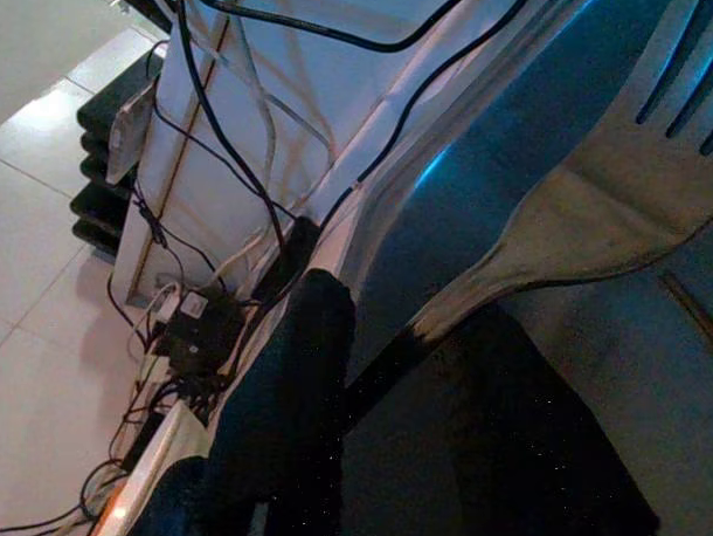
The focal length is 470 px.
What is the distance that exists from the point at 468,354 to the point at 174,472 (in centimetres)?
5.1

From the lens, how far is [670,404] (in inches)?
11.48

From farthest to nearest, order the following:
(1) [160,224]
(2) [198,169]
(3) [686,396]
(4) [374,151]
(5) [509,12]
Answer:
(1) [160,224], (2) [198,169], (4) [374,151], (5) [509,12], (3) [686,396]

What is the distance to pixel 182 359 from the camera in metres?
0.741

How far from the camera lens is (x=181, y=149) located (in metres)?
0.547

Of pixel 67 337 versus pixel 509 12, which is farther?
pixel 67 337

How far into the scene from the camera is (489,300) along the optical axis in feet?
0.281

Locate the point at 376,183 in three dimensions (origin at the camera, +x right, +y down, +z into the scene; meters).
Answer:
(0.019, -0.085, 0.461)

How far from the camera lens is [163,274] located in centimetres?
83.0

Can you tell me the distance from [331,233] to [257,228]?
0.149m

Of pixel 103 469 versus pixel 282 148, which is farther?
pixel 103 469

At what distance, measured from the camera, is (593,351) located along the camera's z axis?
1.162ft

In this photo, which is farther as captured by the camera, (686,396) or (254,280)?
(254,280)

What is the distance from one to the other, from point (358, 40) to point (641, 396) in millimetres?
311

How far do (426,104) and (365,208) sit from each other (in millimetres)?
111

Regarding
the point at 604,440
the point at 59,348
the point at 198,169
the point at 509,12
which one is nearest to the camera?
the point at 604,440

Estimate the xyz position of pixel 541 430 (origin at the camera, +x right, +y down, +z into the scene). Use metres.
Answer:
(0.025, 0.022, 0.065)

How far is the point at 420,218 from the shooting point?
374 mm

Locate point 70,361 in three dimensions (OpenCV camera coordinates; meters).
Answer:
(-0.515, 0.167, 0.839)

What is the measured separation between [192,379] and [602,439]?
2.367 feet

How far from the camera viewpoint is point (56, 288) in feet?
2.845

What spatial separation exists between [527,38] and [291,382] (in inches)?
12.20

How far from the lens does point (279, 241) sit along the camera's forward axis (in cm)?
55.9
